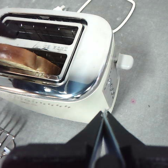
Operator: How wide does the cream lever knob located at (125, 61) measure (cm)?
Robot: 2.8
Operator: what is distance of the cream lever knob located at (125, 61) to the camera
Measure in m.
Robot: 0.272
